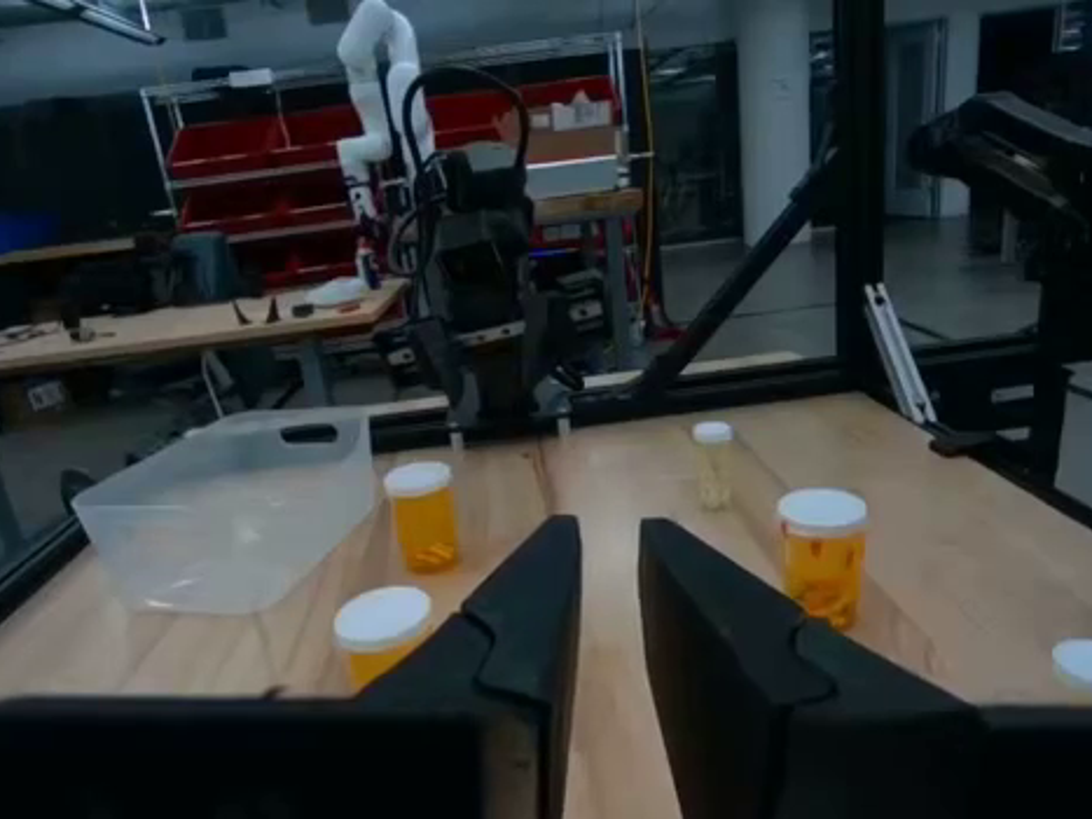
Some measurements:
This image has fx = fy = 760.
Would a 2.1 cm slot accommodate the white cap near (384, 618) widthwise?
No
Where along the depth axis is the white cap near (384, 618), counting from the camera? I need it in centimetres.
34.7 cm from the camera.
